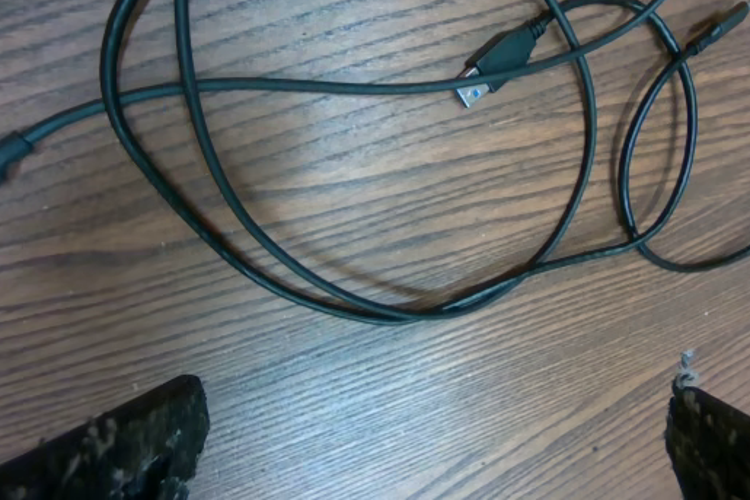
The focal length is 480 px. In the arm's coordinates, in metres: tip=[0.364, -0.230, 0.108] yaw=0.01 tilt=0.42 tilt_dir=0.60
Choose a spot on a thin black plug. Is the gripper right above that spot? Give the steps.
Thin black plug: pixel (10, 149)
Going straight down, the gripper lands at: (346, 259)
Error right in the picture ~ -0.107 m
Error up in the picture ~ 0.047 m
Picture right, in the arm's axes = (cos(yaw), sin(yaw)) = (cos(0.01), sin(0.01)) = (1.000, 0.010)
Picture up, in the arm's axes = (-sin(yaw), cos(yaw)) = (-0.010, 1.000)
Move = error right * picture right + error up * picture up = -0.107 * (1.000, 0.010) + 0.047 * (-0.010, 1.000) = (-0.107, 0.046) m
New position = tip + move = (0.364, -0.230) + (-0.107, 0.046) = (0.257, -0.184) m
Distance to move = sqrt((-0.107)**2 + 0.046**2) = 0.116 m
Lined up (within 0.02 m)? 0.116 >= 0.02, so no
